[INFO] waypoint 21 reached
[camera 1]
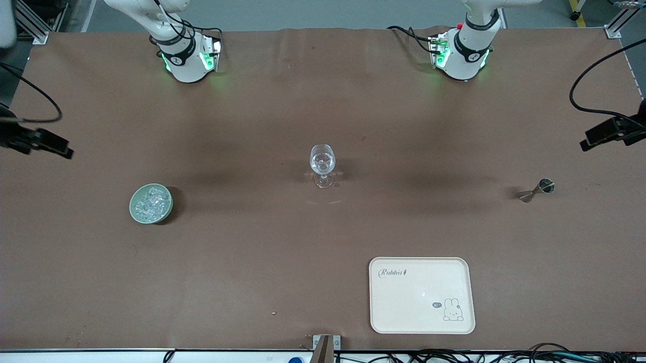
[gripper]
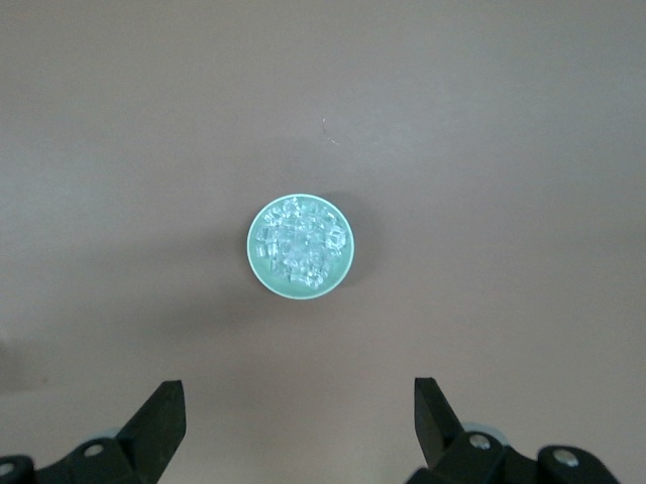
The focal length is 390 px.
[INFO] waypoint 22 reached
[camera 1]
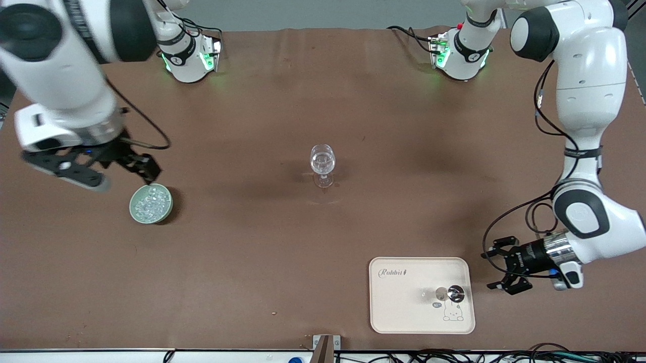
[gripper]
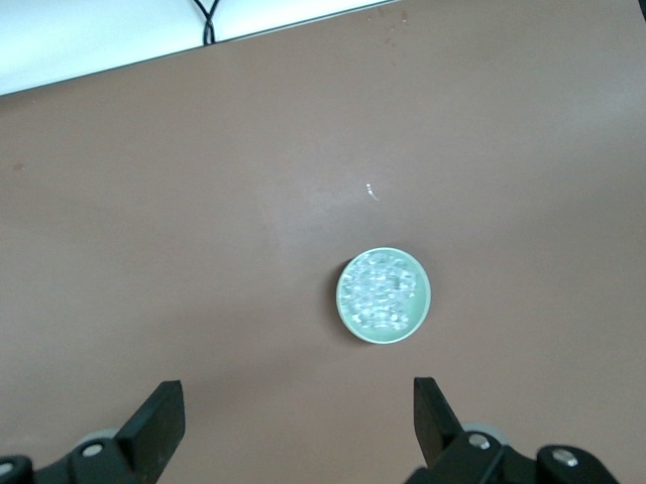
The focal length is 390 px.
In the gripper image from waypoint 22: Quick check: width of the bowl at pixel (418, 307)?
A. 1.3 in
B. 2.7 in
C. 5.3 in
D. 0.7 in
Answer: C
